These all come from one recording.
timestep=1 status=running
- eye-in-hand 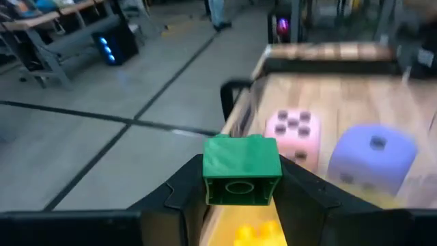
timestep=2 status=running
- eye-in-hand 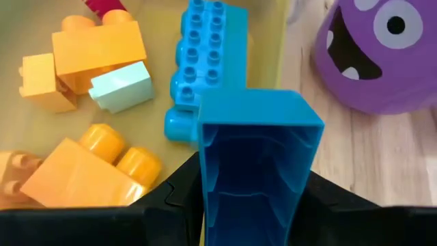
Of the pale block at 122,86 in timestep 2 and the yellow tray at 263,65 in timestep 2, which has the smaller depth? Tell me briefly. That's the pale block.
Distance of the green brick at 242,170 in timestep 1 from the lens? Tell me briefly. About 3.5 inches.
